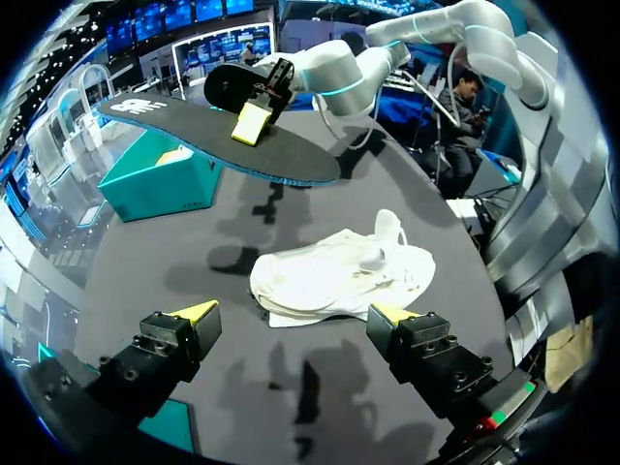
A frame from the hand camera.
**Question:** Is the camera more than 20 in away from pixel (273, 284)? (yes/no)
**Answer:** no

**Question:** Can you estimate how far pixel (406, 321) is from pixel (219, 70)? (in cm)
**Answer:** 29.7

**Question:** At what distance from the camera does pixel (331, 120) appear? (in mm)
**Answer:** 767

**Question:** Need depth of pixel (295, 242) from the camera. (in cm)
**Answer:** 37.8

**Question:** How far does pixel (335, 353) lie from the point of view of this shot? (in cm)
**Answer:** 25.7

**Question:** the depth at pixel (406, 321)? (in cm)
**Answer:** 7.3

